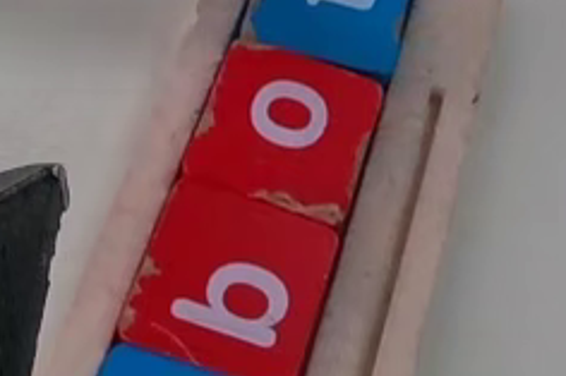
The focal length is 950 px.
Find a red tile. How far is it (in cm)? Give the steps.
Pixel: (226, 295)
Endpoints: (146, 256), (319, 313)
Size in the image = sqrt((319 - 146)**2 + (313 - 256)**2) = 182 px
True size ~ 3.2 cm
Distance from the camera = focal length * true size / size in the image = 950 * 3.2 / 182 = 16.7 cm
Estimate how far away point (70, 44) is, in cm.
18.9
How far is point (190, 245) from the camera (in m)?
0.17
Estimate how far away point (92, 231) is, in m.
0.17
